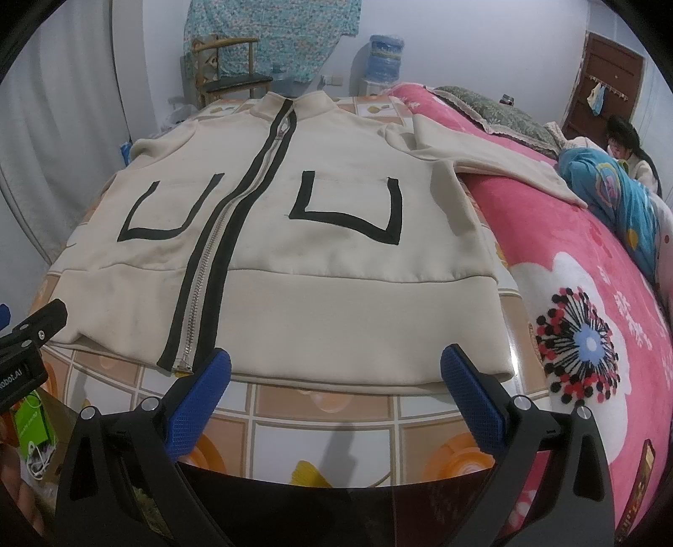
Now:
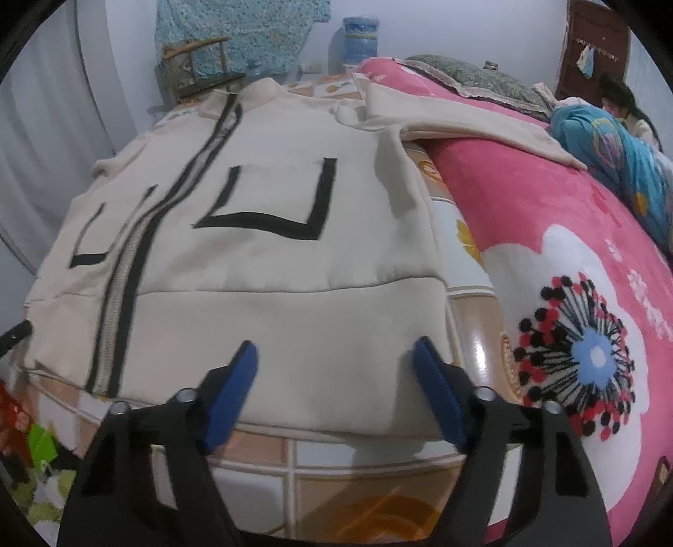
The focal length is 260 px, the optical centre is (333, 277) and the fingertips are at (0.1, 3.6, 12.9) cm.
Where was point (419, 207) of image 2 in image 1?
[476, 229]
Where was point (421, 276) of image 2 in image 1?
[484, 275]
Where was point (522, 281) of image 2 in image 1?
[538, 290]
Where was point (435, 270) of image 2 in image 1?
[492, 272]
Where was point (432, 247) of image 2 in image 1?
[488, 257]
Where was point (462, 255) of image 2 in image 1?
[501, 266]
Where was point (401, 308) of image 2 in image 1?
[472, 297]
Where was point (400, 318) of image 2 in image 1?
[471, 304]
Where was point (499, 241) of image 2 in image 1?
[521, 261]
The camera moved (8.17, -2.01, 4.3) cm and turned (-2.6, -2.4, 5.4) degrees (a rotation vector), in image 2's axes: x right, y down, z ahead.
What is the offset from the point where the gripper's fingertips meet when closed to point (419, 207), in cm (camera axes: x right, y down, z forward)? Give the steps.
In image 1: (476, 229)
Lens distortion: too large to triangulate
Estimated depth ≈ 17.0 cm
Right of the camera ≈ 6.0 cm
Down from the camera ≈ -4.9 cm
Offset = (right, down, depth) − fingertips = (6.0, -4.9, 17.0) − (0.1, 3.6, 12.9) = (5.9, -8.5, 4.1) cm
Between the fingers? no
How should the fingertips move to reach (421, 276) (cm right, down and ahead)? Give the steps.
In image 1: (484, 275)
Lens distortion: too large to triangulate
Estimated depth ≈ 14.6 cm
Right of the camera ≈ 5.2 cm
Down from the camera ≈ -0.1 cm
Offset = (right, down, depth) − fingertips = (5.2, -0.1, 14.6) − (0.1, 3.6, 12.9) = (5.1, -3.7, 1.7) cm
Between the fingers? no
